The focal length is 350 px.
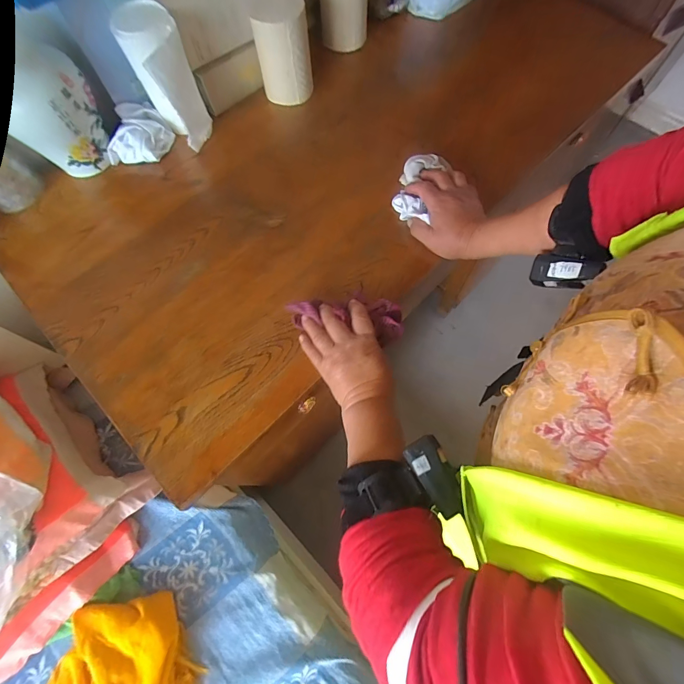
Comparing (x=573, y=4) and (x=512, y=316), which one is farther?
(x=512, y=316)

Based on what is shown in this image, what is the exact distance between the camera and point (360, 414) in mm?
391

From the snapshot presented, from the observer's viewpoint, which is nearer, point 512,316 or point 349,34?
point 349,34

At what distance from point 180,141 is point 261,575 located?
791mm

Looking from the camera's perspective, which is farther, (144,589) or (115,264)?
(144,589)

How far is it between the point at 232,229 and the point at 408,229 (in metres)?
0.271

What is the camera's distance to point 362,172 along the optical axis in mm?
573

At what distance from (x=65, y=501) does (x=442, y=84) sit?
3.451ft

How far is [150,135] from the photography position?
1.900 ft

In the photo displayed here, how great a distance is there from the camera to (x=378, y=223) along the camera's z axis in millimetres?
543

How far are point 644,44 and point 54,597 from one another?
4.877 feet

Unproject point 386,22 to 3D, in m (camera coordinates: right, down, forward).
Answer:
(0.089, -0.638, 0.701)

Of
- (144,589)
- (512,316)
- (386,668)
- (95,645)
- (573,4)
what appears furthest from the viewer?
(512,316)

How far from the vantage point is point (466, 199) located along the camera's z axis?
49.8 cm

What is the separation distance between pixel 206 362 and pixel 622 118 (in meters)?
2.080

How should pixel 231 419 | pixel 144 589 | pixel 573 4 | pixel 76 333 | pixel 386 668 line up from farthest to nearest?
pixel 573 4 → pixel 144 589 → pixel 76 333 → pixel 231 419 → pixel 386 668

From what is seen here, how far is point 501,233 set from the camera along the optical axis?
1.428ft

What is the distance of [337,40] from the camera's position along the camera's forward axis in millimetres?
679

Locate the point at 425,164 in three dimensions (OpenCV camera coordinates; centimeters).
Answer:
(12.9, -27.5, 54.5)

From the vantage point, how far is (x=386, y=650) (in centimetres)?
23.1

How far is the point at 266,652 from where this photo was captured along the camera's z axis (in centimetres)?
59.2

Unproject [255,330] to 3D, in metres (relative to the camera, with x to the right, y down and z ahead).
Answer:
(-0.120, -0.016, 0.484)

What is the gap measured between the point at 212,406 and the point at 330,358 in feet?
0.534
